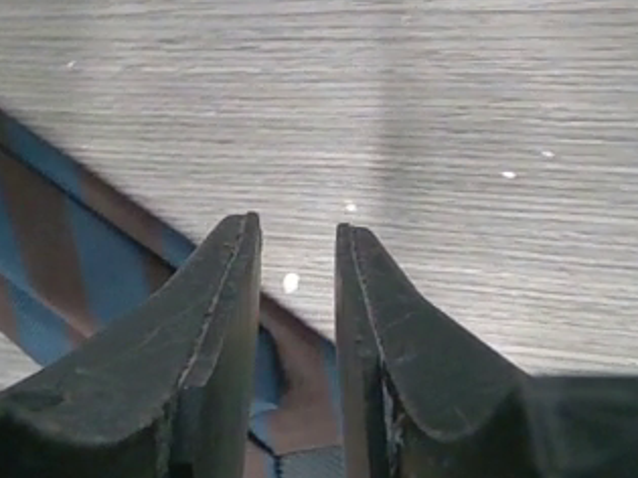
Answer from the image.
Depth check: which is nearer the camera, the spot at pixel <140, 148> or the spot at pixel <106, 335>?
Answer:
The spot at pixel <106, 335>
Depth check: which is nearer the camera, the spot at pixel <323, 175> or the spot at pixel <379, 379>?
Answer:
The spot at pixel <379, 379>
Can you tell how far the spot at pixel <272, 96> is from the camera?
Answer:
25.2 cm
What's the distance from my viewpoint to the spot at pixel <547, 177>?
Answer:
23.4 cm
What's the camera depth reading for the spot at pixel <414, 274>?
Answer:
25.0 cm
